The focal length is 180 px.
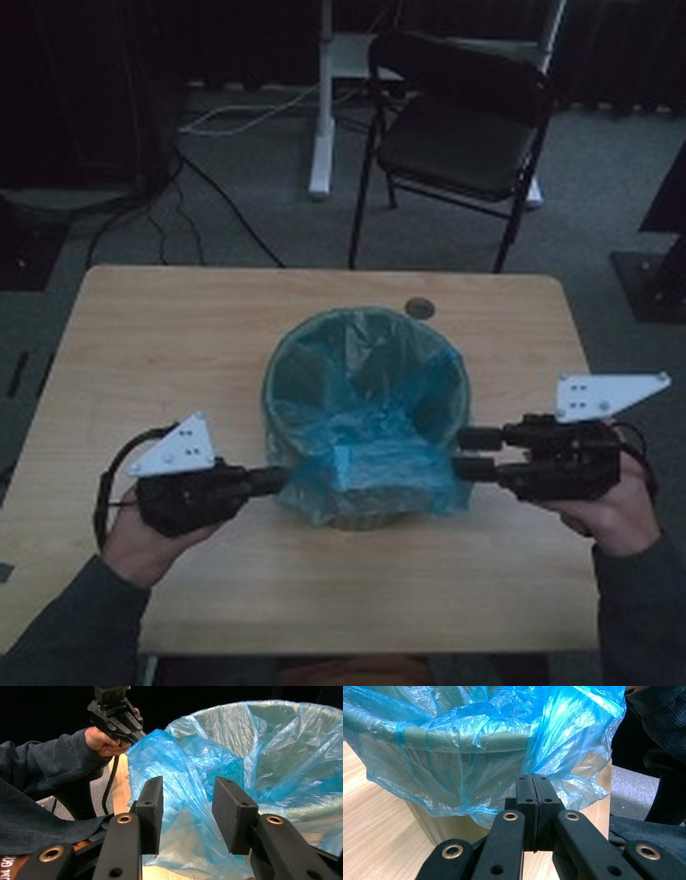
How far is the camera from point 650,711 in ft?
0.944

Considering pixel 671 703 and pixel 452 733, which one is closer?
pixel 452 733

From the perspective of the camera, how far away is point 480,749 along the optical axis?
0.087 meters

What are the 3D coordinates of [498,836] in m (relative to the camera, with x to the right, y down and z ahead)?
(-0.006, 0.019, 0.062)

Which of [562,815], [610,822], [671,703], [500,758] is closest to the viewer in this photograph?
[562,815]

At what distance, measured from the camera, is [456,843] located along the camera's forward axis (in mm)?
61

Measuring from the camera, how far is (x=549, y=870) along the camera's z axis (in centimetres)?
24.3

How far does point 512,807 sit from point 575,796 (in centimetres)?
7.5

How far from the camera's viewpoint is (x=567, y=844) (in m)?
0.063

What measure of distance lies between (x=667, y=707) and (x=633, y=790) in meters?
1.280

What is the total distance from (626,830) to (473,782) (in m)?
0.348

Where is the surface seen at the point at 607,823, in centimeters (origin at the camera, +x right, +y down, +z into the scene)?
(16.9, 7.3, 31.9)

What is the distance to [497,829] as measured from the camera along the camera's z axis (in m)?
0.065

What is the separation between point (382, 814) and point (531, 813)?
297 mm

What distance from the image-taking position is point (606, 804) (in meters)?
0.355

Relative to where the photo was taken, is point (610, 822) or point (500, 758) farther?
point (610, 822)

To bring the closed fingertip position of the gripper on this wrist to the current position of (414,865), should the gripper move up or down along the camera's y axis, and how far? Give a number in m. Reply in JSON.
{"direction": "down", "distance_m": 0.101}

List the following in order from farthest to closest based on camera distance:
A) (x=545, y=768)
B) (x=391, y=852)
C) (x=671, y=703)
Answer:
(x=671, y=703) > (x=391, y=852) > (x=545, y=768)

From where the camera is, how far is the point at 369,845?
24.0cm

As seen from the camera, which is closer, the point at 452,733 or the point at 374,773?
the point at 452,733

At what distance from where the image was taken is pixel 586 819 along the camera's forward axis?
0.071m

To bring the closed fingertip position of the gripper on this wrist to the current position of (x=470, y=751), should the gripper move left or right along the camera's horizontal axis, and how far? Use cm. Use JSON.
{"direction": "left", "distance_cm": 3.1}

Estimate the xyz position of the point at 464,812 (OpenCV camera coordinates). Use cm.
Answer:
(-3.6, 2.1, 12.7)

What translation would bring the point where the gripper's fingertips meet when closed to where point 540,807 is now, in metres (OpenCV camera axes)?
(0.003, 0.004, -0.032)

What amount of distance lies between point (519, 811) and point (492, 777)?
3.7 cm

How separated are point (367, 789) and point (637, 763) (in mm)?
1439

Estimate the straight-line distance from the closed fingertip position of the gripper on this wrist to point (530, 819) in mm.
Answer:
33
